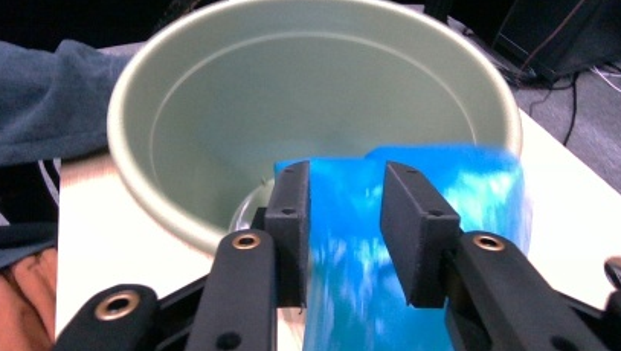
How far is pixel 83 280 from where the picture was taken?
1.018 ft

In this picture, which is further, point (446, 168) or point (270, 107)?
point (270, 107)

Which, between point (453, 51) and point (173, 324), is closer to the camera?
point (173, 324)

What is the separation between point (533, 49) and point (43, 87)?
165.3 cm

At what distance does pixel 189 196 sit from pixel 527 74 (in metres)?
1.68

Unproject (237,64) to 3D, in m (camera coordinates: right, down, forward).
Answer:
(-0.054, -0.082, 0.245)

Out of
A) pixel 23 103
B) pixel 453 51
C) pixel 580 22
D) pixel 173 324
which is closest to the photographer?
pixel 173 324

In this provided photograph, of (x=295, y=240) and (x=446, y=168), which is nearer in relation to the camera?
(x=295, y=240)

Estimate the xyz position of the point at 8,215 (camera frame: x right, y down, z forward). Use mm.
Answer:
(-427, 57, 470)

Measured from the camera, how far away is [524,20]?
4.433 ft

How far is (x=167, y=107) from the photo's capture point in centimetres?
21.1

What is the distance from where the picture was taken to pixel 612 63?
1613mm

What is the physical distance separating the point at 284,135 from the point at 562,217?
1.066 ft

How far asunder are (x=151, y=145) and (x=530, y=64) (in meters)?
1.70

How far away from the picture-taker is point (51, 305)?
0.33 meters

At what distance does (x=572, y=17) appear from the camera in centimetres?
121.9

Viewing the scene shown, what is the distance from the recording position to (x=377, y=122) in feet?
0.89

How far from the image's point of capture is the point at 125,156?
155 mm

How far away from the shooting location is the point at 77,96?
32.5cm

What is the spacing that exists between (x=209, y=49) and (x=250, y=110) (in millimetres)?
57

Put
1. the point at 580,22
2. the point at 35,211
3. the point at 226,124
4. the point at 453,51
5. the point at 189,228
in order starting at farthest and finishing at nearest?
the point at 580,22, the point at 35,211, the point at 226,124, the point at 453,51, the point at 189,228

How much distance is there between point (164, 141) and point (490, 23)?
171.9 centimetres

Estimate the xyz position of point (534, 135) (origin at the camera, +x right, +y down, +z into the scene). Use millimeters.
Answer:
(304, -55, 444)
